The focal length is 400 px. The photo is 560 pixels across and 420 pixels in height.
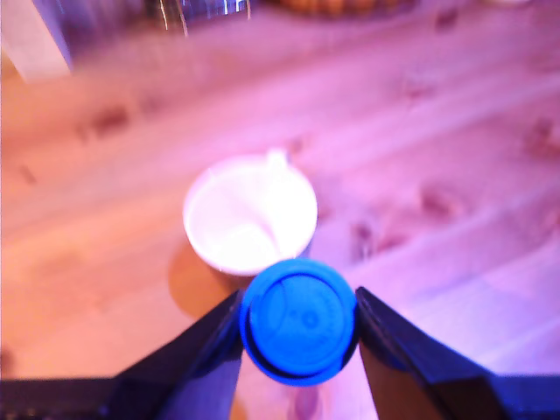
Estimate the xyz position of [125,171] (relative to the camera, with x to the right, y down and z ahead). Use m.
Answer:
(-0.139, -0.036, 0.363)

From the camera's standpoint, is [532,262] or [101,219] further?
[101,219]

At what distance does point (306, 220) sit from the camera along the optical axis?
24.8cm

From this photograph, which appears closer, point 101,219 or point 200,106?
point 101,219

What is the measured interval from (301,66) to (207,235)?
0.253 meters

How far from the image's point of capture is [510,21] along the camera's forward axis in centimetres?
47.2

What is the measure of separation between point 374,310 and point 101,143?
0.349 m

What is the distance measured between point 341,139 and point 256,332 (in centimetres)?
29.3

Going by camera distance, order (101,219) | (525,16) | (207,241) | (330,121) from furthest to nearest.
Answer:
(525,16)
(330,121)
(101,219)
(207,241)

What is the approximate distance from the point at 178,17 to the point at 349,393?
1.482 feet

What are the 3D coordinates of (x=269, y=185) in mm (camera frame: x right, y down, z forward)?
(-7, -18, 276)

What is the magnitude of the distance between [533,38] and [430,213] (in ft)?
0.937

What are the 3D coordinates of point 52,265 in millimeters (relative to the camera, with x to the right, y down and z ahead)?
(-176, 43, 311)

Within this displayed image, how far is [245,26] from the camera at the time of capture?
48.4cm

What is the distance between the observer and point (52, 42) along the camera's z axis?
1.388 ft

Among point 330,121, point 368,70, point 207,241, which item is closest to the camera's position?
point 207,241

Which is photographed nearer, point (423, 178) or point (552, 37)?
point (423, 178)

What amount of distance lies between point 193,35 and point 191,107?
0.125 m

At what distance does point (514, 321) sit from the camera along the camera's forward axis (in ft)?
0.902

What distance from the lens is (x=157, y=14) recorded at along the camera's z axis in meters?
0.495

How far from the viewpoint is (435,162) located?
14.04 inches

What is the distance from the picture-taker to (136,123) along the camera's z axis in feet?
1.301

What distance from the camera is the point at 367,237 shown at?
316mm
